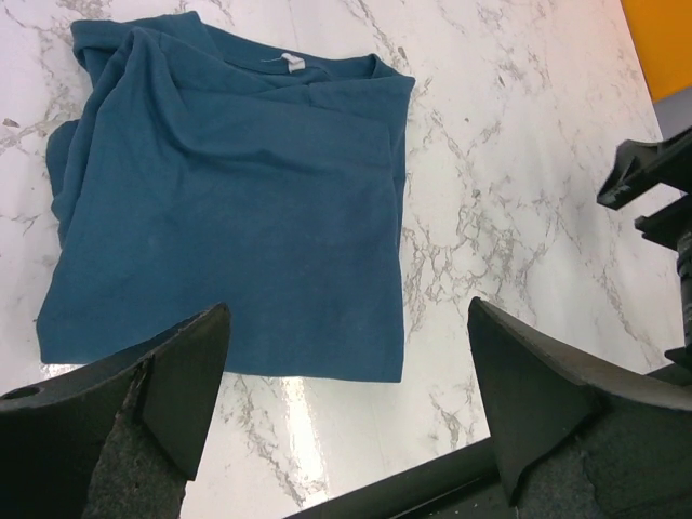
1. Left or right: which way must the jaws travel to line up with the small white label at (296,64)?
left
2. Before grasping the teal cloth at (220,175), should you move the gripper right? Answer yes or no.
no
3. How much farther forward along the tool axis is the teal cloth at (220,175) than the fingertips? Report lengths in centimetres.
about 16.7 centimetres
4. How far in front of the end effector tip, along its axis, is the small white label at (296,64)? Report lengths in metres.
about 0.277 metres
